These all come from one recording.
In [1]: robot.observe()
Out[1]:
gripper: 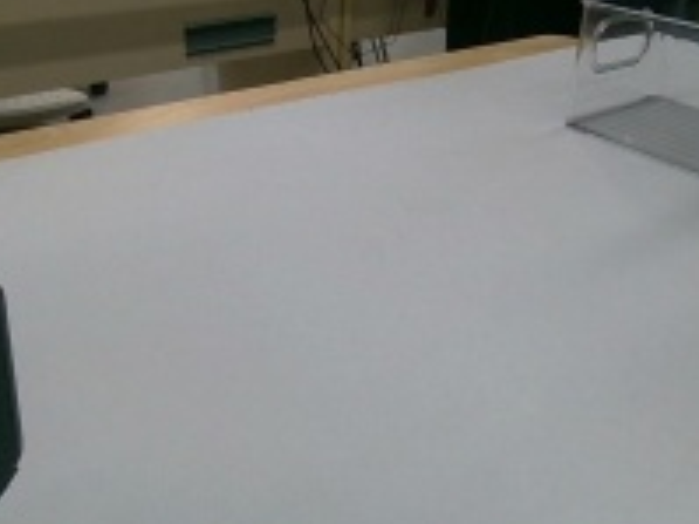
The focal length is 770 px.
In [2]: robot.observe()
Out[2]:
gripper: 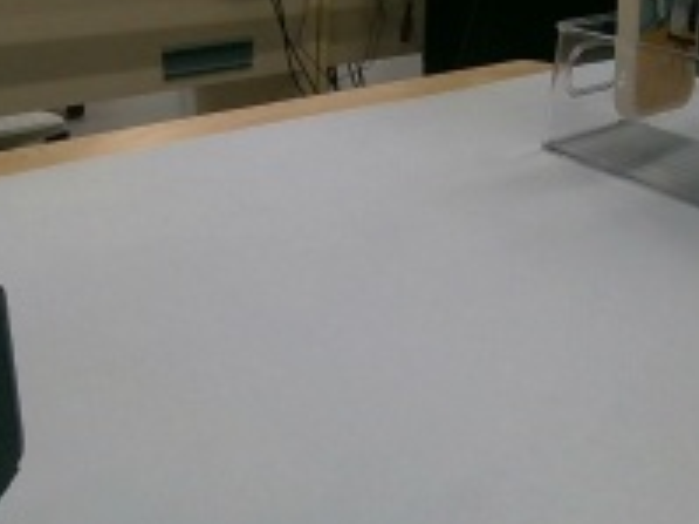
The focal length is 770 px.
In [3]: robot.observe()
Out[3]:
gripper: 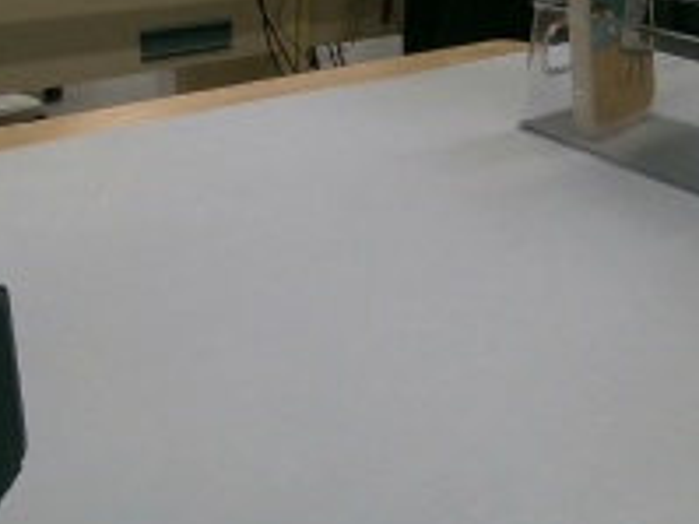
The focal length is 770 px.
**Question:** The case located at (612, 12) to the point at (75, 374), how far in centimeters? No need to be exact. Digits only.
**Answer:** 35

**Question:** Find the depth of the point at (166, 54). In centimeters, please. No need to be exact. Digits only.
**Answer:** 157

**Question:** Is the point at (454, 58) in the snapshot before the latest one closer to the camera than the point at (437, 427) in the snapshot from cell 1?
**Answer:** Nope

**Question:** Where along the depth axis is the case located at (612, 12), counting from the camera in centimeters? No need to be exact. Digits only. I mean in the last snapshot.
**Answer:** 43

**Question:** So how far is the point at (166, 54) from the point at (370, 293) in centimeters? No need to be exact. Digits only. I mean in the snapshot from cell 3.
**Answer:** 140

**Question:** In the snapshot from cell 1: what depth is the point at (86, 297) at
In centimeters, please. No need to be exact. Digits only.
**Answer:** 28

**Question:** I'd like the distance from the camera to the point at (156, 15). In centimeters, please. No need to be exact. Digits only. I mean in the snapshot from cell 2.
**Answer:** 149

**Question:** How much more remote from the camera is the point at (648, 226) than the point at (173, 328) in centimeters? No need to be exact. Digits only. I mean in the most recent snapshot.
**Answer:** 9

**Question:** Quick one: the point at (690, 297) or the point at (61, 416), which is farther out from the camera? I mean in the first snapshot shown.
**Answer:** point at (690, 297)

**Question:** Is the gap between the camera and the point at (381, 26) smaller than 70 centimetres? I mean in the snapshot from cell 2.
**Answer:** Nope

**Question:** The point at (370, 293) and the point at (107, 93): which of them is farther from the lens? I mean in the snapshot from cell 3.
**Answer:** point at (107, 93)

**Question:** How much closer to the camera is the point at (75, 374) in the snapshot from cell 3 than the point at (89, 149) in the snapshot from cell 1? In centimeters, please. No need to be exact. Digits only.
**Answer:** 17

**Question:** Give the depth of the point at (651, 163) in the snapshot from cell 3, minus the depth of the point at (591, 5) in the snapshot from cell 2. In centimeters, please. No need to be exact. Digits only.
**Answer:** -86

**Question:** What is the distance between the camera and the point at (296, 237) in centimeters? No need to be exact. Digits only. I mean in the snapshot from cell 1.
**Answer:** 33

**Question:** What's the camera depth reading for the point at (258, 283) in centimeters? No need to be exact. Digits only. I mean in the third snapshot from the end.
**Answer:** 30

